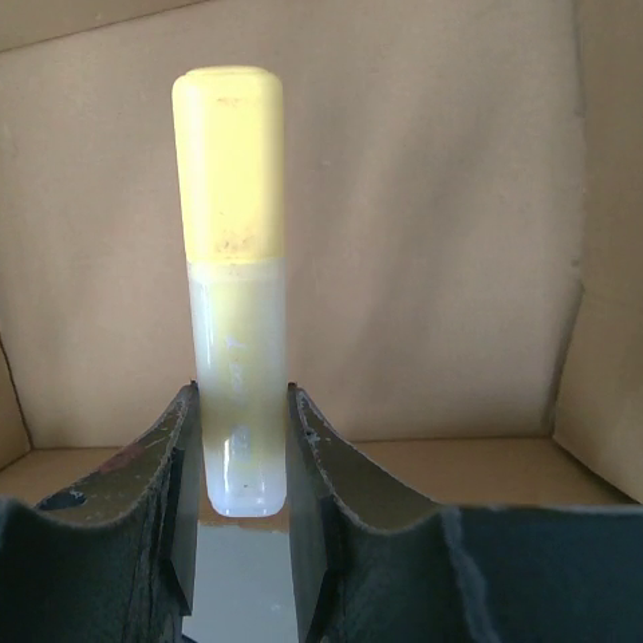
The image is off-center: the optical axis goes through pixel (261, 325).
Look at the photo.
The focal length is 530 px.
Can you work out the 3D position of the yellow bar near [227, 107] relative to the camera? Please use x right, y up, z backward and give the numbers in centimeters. (-0.7, 4.4, -10.6)
